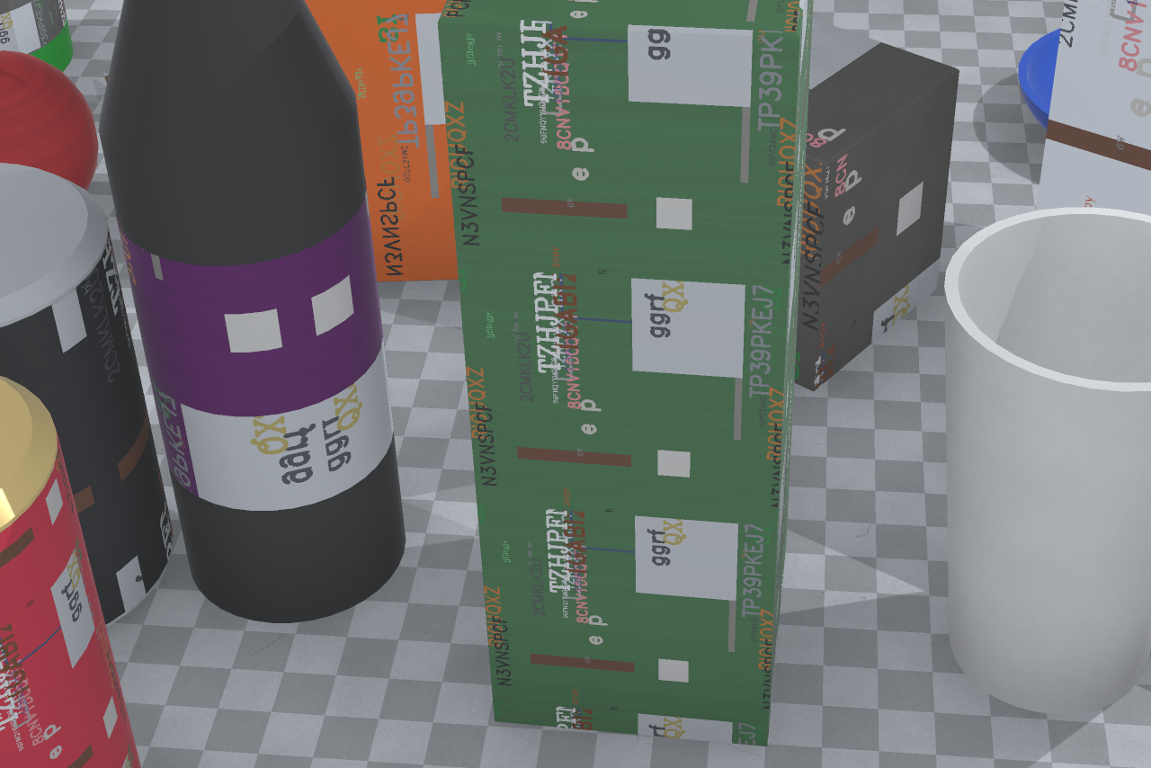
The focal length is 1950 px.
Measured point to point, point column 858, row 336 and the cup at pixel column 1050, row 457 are 173 millimeters apart.
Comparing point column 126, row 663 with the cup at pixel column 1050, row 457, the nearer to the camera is the cup at pixel column 1050, row 457.
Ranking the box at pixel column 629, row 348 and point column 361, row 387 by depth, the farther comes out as point column 361, row 387.
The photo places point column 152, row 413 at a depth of 589 millimeters.
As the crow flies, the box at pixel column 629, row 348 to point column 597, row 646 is 90 millimeters.
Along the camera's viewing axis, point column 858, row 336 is 595 millimeters out.
